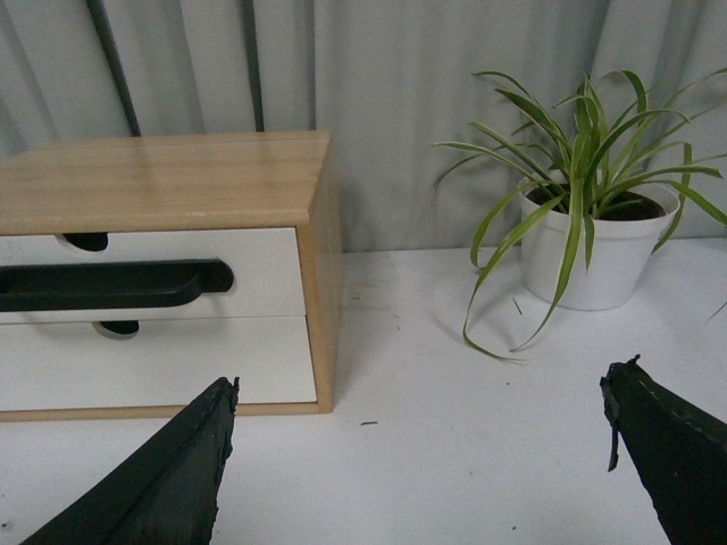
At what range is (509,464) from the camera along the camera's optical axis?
383mm

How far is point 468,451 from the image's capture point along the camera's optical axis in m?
0.396

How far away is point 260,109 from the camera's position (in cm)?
58.0

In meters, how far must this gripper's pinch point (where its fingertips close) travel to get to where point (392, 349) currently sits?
0.424

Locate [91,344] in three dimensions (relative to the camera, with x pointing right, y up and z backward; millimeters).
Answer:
(-235, -58, -387)

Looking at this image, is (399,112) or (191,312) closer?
(191,312)

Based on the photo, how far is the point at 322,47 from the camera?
0.529 meters

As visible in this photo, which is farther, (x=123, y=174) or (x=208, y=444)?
(x=123, y=174)

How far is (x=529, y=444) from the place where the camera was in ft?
1.314

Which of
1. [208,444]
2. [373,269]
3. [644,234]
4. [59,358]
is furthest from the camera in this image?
[373,269]

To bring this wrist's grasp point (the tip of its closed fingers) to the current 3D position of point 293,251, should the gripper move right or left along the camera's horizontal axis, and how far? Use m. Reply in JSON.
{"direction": "left", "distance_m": 0.060}

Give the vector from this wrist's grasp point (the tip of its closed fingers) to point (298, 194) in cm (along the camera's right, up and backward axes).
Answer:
(-5.9, 8.8, -25.4)

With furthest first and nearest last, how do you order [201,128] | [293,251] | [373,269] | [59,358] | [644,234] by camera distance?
[373,269]
[201,128]
[644,234]
[59,358]
[293,251]

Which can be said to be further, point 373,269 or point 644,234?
point 373,269

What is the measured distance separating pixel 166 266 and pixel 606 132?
490 mm

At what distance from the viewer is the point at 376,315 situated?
579mm

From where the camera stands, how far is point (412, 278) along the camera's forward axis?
65.4cm

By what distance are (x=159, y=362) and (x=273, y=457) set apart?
0.131 m

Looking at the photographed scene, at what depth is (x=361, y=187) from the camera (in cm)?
65.6

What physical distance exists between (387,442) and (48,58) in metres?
0.575

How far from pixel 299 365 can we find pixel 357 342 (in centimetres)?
14.2

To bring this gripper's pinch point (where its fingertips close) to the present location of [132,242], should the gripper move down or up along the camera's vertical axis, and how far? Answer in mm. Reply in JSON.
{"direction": "up", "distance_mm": 49}

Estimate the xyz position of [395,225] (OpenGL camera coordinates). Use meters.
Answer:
(0.049, 0.081, -0.696)

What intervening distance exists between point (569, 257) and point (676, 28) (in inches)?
13.43

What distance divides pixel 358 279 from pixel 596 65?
1.351ft

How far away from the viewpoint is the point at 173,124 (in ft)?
1.901

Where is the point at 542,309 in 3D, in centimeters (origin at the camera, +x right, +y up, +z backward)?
(22.8, -4.0, -57.6)
